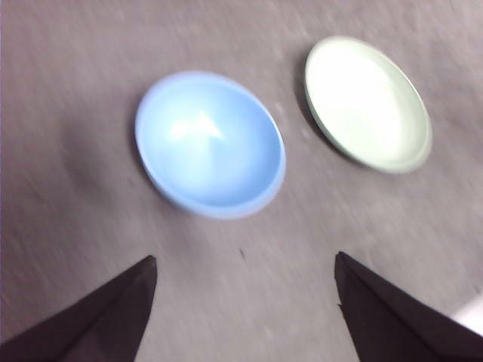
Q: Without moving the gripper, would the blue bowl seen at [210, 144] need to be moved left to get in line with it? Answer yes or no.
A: no
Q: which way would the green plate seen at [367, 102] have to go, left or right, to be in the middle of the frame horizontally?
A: left
